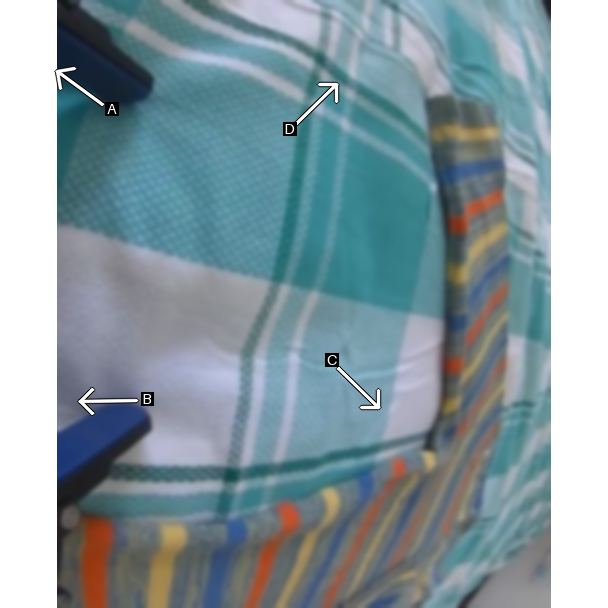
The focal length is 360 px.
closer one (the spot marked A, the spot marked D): the spot marked A
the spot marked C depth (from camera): 7.1 inches
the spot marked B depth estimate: 3.5 inches
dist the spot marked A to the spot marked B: 3.6 inches
